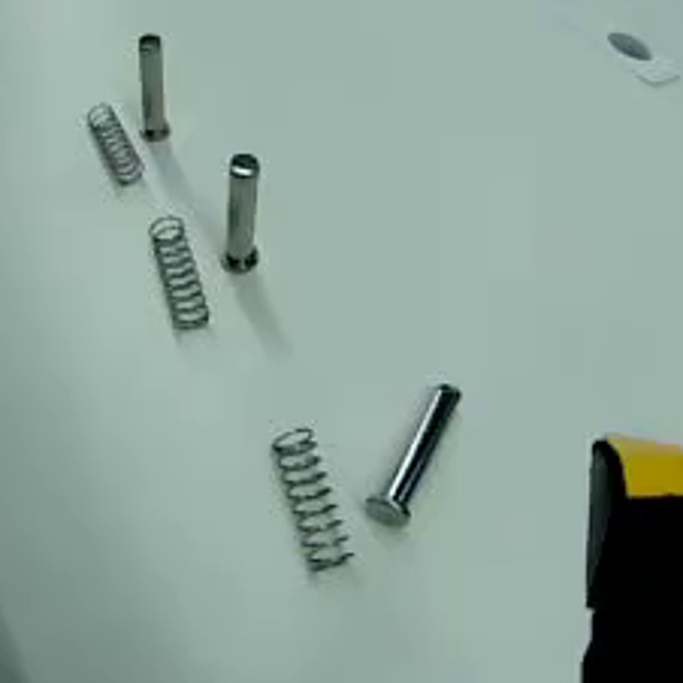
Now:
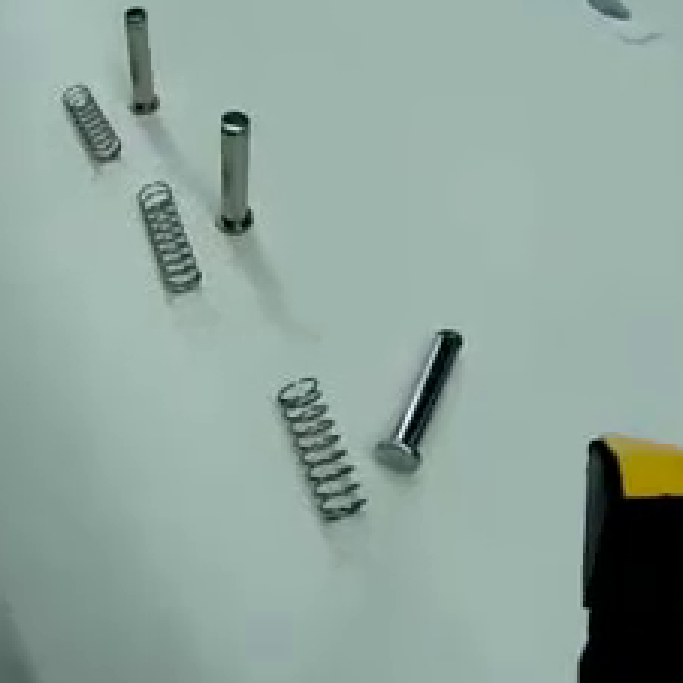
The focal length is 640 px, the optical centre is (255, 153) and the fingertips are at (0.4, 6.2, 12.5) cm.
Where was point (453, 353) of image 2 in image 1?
[450, 407]
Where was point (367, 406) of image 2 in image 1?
[360, 460]
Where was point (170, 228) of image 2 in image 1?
[181, 263]
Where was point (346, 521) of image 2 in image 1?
[333, 571]
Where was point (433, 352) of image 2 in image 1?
[430, 406]
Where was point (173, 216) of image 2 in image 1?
[184, 251]
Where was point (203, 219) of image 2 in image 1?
[210, 255]
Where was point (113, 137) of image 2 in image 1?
[136, 161]
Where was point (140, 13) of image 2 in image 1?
[155, 41]
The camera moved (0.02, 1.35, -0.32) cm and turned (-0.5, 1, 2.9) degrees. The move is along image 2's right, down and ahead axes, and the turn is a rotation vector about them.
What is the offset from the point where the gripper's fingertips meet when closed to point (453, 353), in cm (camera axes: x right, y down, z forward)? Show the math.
Same point in image 1: (450, 407)
Lens distortion: too large to triangulate
Depth ≈ 22.5 cm
Right of the camera ≈ 7.5 cm
Down from the camera ≈ 7.6 cm
From the fingertips = (right, down, depth) − fingertips = (7.5, 7.6, 22.5) − (0.4, 6.2, 12.5) = (7.1, 1.4, 10.0) cm
Is that point where the fingertips would close? no
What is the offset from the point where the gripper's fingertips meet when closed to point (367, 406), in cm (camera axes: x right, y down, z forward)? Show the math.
Same point in image 1: (360, 460)
Lens distortion: too large to triangulate
Depth ≈ 21.8 cm
Right of the camera ≈ 4.1 cm
Down from the camera ≈ 9.2 cm
From the fingertips = (right, down, depth) − fingertips = (4.1, 9.2, 21.8) − (0.4, 6.2, 12.5) = (3.7, 3.0, 9.3) cm
Is that point where the fingertips would close? no
